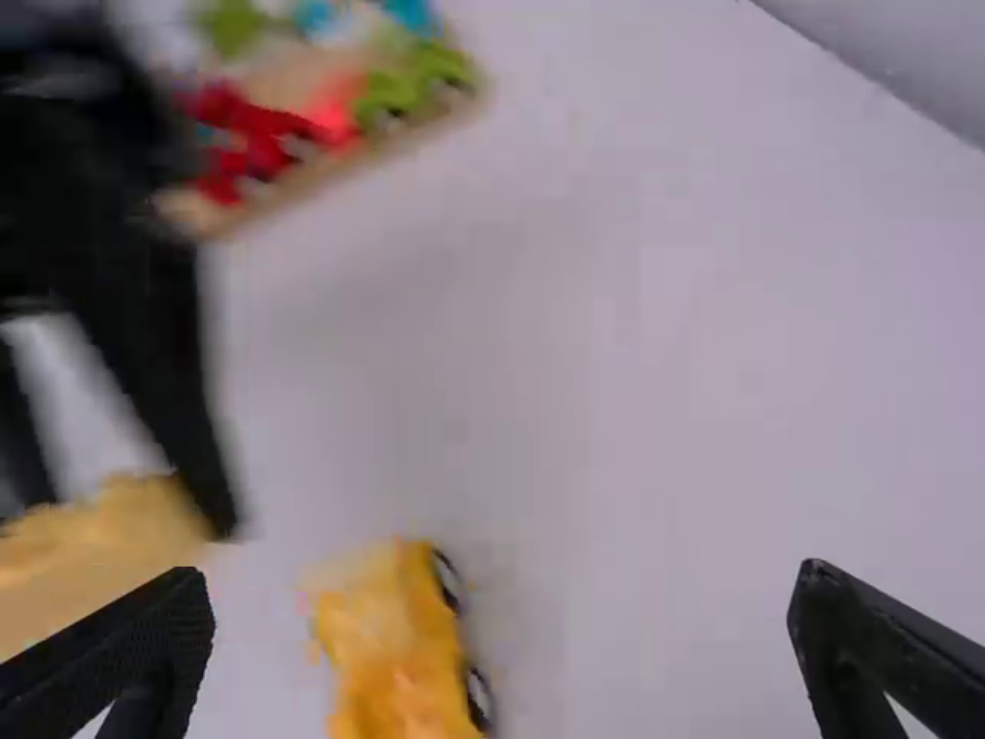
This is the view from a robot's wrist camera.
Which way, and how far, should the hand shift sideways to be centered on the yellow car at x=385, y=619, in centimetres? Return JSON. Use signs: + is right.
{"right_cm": -4.4}
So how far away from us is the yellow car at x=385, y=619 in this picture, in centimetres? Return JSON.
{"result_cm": 23.8}
